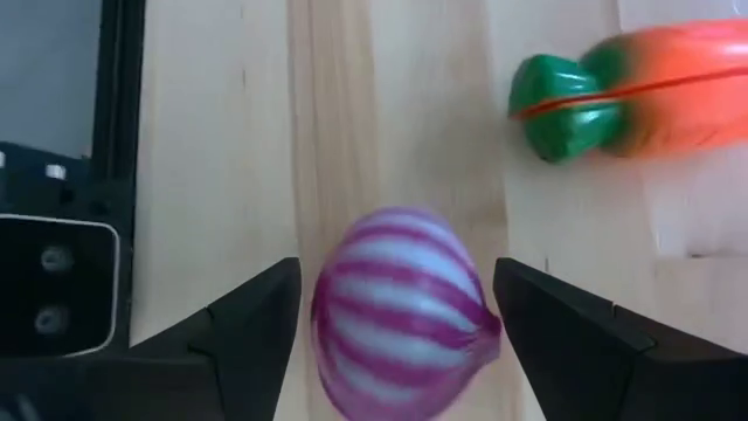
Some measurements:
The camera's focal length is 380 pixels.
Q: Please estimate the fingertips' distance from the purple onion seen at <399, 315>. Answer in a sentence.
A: The Euclidean distance from the gripper fingertips to the purple onion seen at <399, 315> is 2.1 cm.
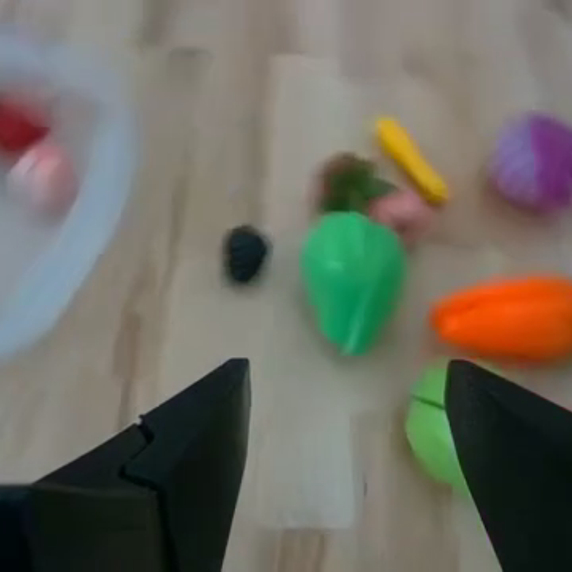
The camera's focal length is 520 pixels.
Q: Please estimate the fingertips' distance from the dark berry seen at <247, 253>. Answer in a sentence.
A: The Euclidean distance from the gripper fingertips to the dark berry seen at <247, 253> is 14.6 cm.
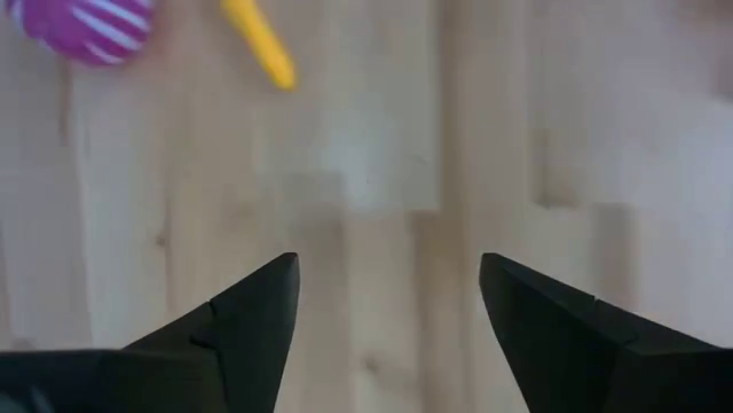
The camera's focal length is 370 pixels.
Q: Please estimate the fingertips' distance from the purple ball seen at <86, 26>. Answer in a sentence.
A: The Euclidean distance from the gripper fingertips to the purple ball seen at <86, 26> is 15.8 cm.
